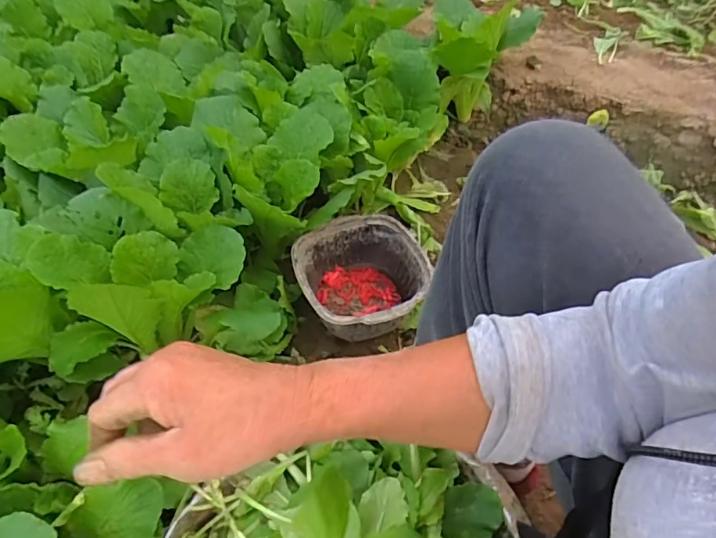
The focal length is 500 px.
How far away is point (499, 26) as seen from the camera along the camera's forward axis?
0.902 meters

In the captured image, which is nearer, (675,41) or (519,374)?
(519,374)

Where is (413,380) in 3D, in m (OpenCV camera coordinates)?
(0.032, 0.064, 0.286)

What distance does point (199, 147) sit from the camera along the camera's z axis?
735 millimetres

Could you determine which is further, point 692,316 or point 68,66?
point 68,66

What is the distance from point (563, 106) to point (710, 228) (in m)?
0.352

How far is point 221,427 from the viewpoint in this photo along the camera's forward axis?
26.0cm

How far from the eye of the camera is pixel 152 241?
2.158 feet

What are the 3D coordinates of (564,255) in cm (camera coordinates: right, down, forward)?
(14.6, -1.0, 35.1)

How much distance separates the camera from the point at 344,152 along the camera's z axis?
0.771 meters

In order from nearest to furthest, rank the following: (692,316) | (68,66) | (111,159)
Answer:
(692,316), (111,159), (68,66)

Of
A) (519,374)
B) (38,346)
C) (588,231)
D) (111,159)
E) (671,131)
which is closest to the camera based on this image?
(519,374)

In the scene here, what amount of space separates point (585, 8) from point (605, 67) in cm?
45.9

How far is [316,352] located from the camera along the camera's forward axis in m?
0.749

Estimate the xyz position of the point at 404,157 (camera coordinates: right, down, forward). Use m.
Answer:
(0.076, -0.181, 0.810)

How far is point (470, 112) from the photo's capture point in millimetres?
1020

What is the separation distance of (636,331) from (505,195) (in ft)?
0.426

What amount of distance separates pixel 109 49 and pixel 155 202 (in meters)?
0.477

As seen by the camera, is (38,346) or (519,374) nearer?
(519,374)

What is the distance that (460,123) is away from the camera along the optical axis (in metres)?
1.028

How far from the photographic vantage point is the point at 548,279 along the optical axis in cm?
35.8

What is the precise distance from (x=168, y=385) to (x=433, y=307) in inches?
13.70

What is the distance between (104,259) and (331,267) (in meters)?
0.334
